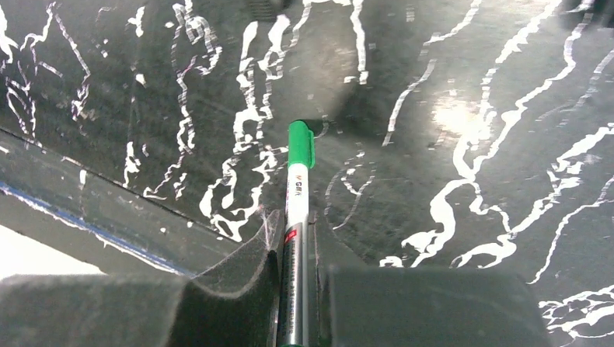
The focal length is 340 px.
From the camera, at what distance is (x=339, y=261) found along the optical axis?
87 mm

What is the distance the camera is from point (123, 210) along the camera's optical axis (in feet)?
0.947

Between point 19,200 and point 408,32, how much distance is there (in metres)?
0.359

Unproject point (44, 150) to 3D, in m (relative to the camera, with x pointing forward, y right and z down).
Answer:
(0.274, -0.210, -0.019)

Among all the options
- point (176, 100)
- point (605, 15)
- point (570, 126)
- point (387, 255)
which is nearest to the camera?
point (605, 15)

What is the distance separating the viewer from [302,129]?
0.652 feet

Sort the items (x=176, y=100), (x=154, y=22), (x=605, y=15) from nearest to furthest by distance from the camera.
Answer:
1. (x=605, y=15)
2. (x=154, y=22)
3. (x=176, y=100)

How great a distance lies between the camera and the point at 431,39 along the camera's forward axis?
16.4 cm

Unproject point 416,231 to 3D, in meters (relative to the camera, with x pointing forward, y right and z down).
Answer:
(0.224, 0.074, 0.039)

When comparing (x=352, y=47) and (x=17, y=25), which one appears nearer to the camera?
(x=352, y=47)

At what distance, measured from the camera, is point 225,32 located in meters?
0.188

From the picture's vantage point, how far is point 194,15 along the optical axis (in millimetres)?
188

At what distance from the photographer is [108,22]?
20.2 cm

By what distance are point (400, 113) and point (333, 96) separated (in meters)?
0.039

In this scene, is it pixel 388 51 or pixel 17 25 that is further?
pixel 17 25

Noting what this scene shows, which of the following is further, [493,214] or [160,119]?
[160,119]

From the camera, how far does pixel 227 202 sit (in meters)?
0.252

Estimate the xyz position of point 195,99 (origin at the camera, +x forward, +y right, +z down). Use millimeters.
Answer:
(214, -70, -46)

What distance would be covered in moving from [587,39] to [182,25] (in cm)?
20.3

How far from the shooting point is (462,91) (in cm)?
17.3

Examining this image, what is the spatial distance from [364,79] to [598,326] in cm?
23.9

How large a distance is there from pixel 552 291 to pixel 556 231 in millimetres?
211

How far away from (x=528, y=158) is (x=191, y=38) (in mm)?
201
